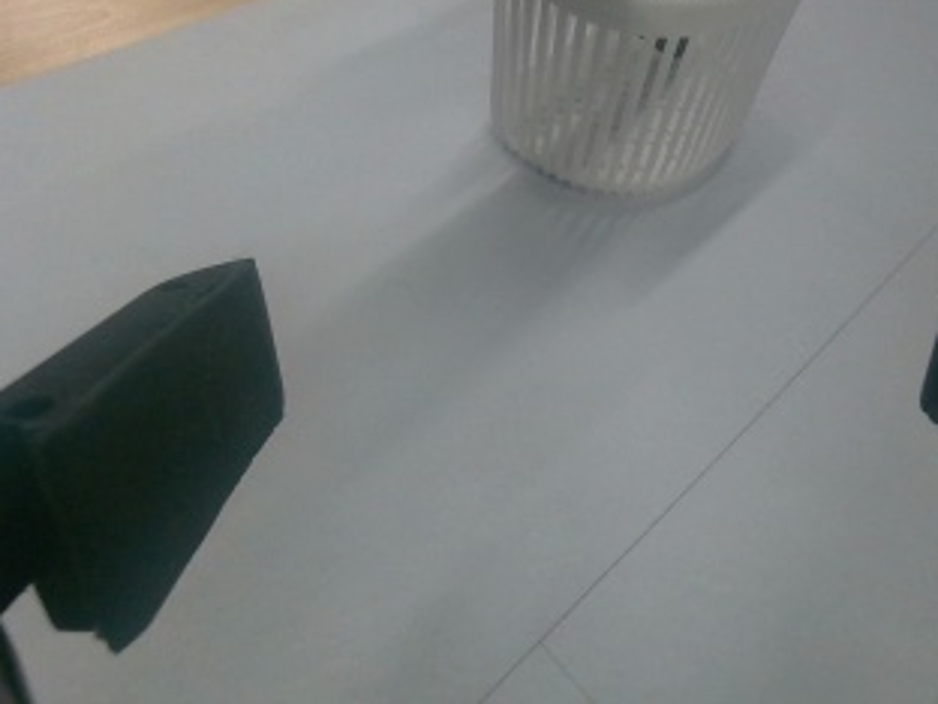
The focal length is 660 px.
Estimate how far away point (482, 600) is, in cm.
18.8
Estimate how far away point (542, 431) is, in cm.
21.7
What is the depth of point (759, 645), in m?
0.191
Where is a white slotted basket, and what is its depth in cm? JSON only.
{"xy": [626, 70], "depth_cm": 21.4}
